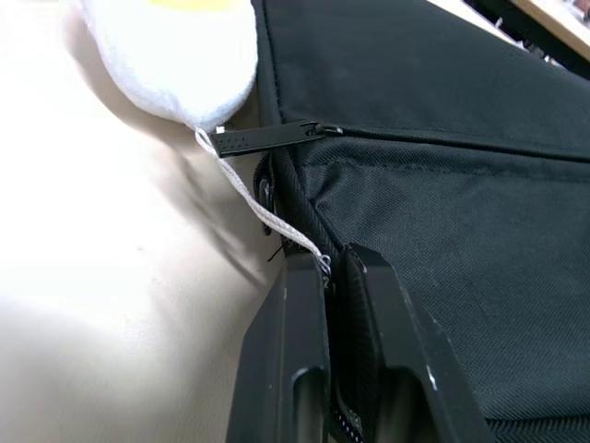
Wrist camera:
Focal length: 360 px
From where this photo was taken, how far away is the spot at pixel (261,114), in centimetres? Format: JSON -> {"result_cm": 12.9}
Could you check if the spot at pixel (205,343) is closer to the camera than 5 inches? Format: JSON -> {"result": true}
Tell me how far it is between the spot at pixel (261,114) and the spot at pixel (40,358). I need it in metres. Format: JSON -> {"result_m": 0.095}
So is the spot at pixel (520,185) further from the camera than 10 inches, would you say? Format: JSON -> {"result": false}
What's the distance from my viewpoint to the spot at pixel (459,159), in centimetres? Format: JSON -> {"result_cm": 13.6}
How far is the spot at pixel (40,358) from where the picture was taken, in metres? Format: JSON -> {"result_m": 0.083}
